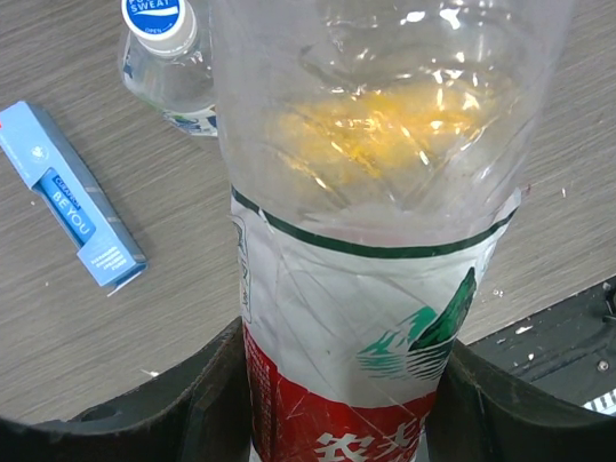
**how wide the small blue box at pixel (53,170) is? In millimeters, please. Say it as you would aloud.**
Forty-five millimetres.

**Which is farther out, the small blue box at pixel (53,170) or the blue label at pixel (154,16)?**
The small blue box.

